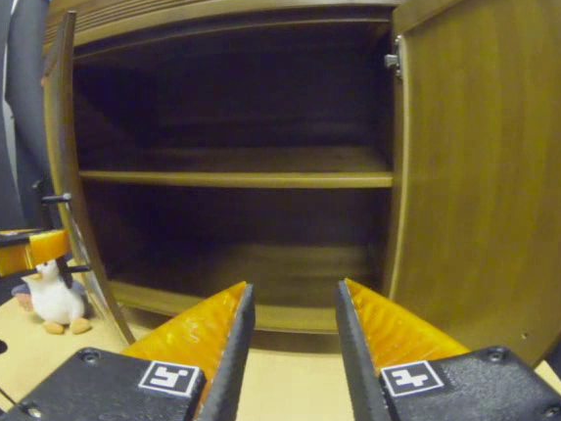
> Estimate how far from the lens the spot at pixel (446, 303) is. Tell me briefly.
Relative to the camera, the spot at pixel (446, 303) sits at a depth of 9.2 in.
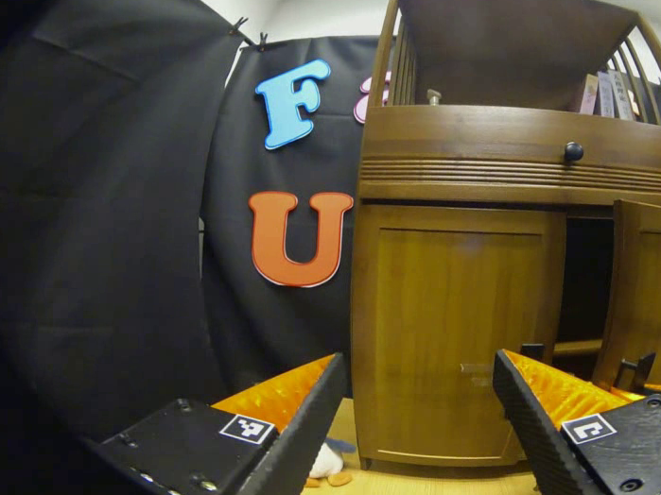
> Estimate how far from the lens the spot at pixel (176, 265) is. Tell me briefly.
Relative to the camera, the spot at pixel (176, 265) sits at a depth of 29.6 in.
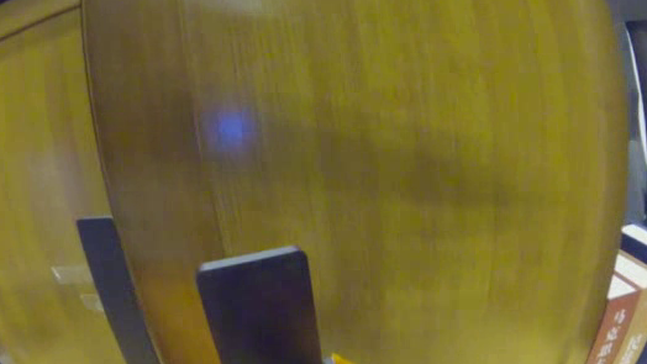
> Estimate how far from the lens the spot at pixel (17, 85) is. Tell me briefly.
Relative to the camera, the spot at pixel (17, 85) sits at a depth of 8.2 in.
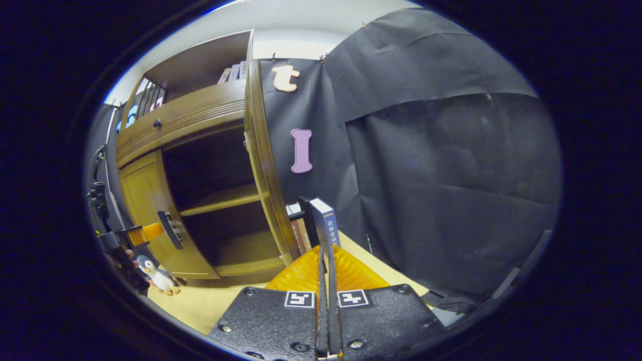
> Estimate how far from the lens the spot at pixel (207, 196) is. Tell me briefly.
Relative to the camera, the spot at pixel (207, 196) sits at a depth of 19.7 in.
